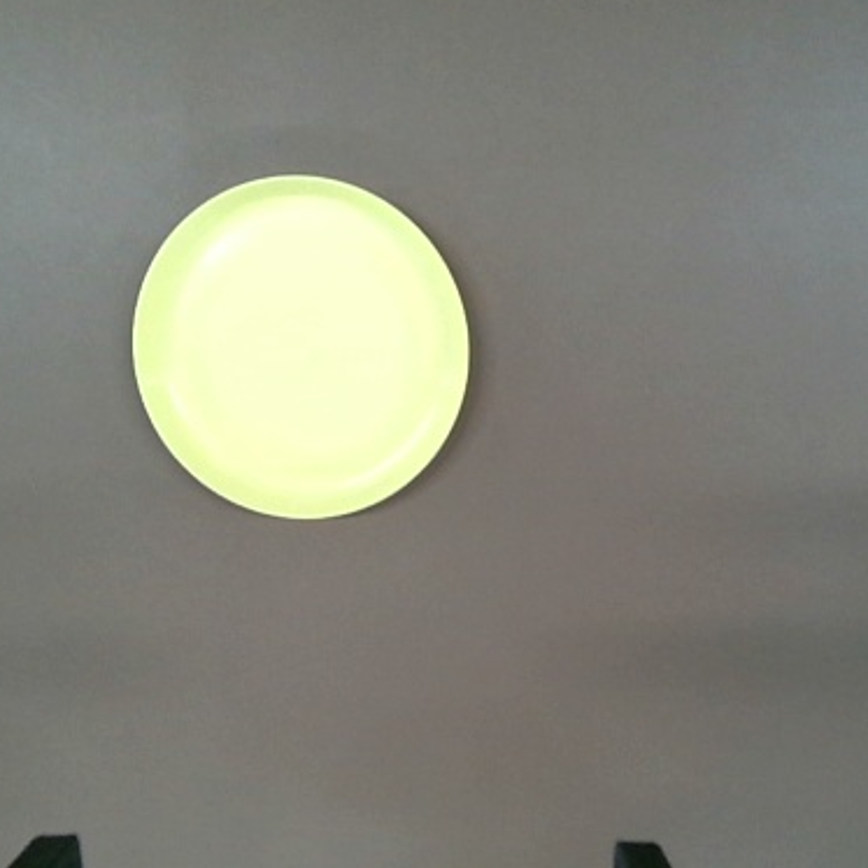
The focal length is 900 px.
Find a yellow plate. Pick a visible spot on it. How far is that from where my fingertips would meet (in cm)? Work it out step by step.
Where the fingertips would meet: pixel (358, 864), depth ≈ 16.4 cm
Yellow plate: pixel (301, 329), depth ≈ 49.9 cm
Forward = object depth - fingertip depth = 49.9 - 16.4 = 33.5 cm
Right of the fingertips ≈ -5.4 cm
Down from the fingertips ≈ -17.5 cm
Straight-line distance = √(forward² + right² + down²) = √(33.5² + (-5.4)² + (-17.5)²) = 38.2 cm
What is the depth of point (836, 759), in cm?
54.9
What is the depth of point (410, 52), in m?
0.465
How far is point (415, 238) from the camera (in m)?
0.473
